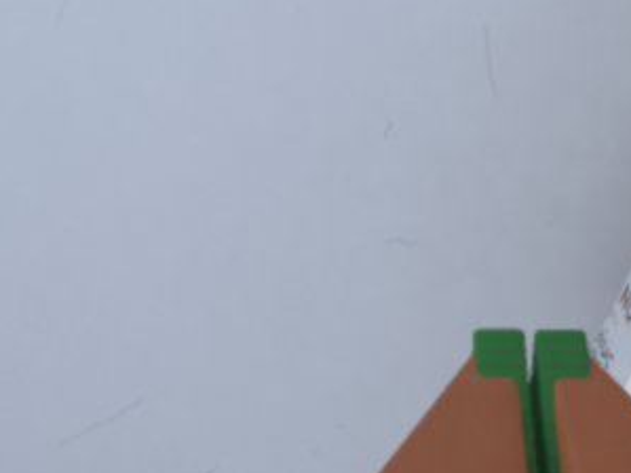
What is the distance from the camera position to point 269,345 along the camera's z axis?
22.1cm

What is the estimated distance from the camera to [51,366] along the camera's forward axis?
226 mm

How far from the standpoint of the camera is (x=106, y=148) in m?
0.20

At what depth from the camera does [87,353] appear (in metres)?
0.22

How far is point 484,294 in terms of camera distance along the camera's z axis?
0.21 m

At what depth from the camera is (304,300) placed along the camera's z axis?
215mm

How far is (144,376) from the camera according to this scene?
0.23 meters

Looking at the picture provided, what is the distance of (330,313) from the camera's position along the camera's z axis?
21.6 cm
